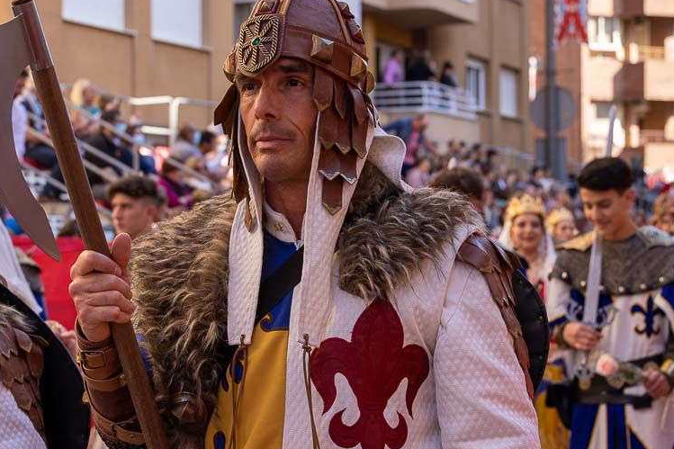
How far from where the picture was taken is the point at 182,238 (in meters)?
3.28

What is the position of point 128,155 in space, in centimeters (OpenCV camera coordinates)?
(-245, -81, 1535)

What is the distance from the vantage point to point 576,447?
6.60m

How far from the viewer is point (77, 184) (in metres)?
2.82

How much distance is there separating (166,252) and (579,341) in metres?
3.58

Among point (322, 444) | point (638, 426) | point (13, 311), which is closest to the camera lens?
point (322, 444)

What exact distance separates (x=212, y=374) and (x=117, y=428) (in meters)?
0.27

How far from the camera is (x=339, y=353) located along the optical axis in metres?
2.88

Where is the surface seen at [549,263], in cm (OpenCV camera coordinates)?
(136, 25, 851)

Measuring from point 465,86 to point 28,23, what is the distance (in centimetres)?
3192

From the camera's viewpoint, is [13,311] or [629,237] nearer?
[13,311]

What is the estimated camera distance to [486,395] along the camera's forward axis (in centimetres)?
282

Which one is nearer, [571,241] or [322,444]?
[322,444]

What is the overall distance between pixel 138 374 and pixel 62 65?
57.5 ft

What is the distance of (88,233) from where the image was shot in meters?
2.87

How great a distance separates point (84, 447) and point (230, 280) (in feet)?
3.24

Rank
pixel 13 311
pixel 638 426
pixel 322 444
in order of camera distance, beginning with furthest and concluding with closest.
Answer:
pixel 638 426 → pixel 13 311 → pixel 322 444

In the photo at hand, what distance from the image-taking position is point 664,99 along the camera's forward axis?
49635mm

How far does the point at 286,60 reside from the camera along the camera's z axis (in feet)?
9.84

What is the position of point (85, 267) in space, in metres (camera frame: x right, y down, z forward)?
(-0.56, 0.10, 2.88)

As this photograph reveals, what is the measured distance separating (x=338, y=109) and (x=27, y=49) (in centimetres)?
71

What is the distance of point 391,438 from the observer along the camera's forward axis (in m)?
2.86

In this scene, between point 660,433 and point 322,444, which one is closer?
point 322,444
